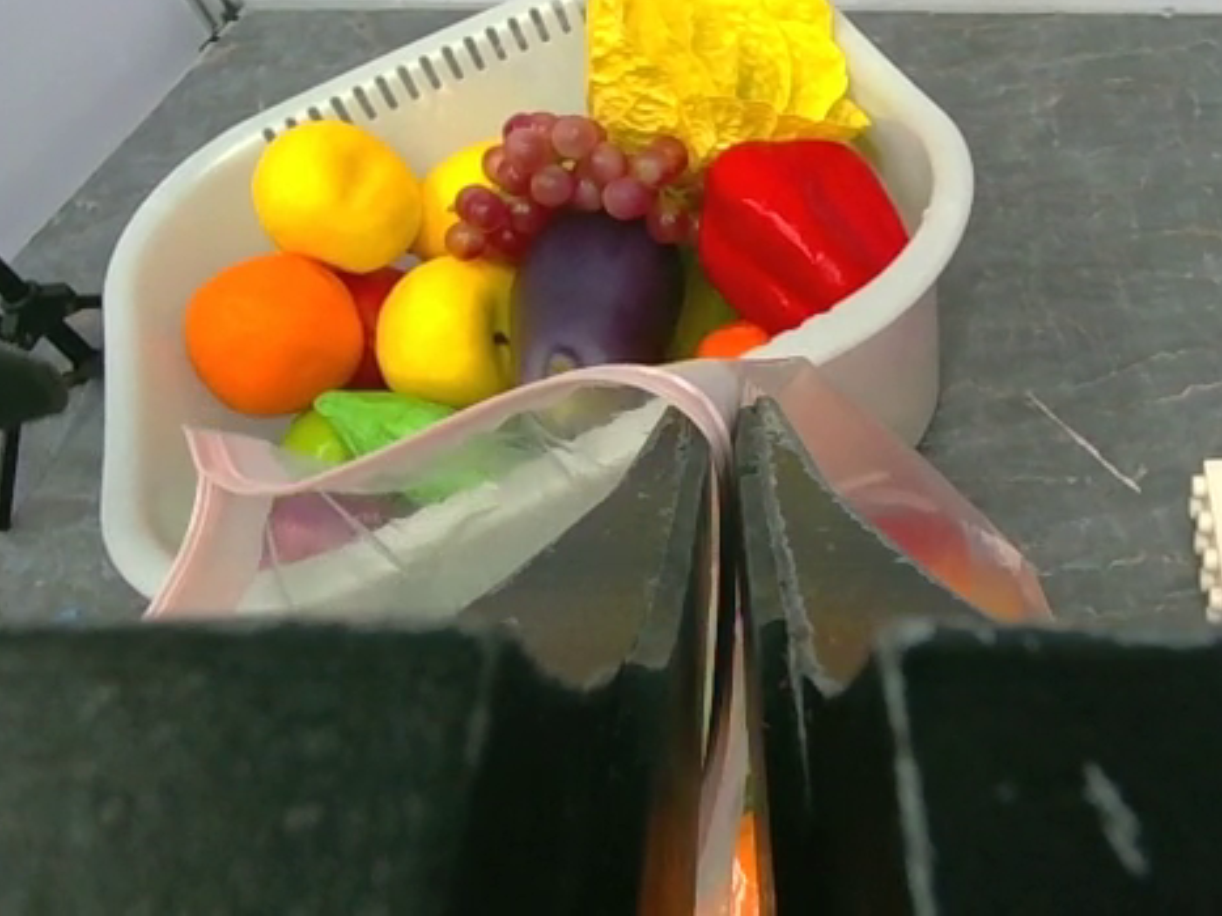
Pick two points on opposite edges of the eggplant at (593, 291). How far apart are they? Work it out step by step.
True span ≈ 7.3 cm
Edges: (513, 301), (684, 280)
Span in the image = √((684 - 513)² + (301 - 280)²) = 172 px
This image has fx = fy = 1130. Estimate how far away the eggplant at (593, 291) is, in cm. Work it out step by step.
Depth = focal length × true span / span in the image = 1130 × 7.3 / 172 = 48.0 cm
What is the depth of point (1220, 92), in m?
0.62
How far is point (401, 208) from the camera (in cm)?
51.9
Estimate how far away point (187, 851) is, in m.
0.03
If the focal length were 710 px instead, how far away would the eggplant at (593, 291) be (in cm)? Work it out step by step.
Depth = focal length × true span / span in the image = 710 × 7.3 / 172 = 30.1 cm
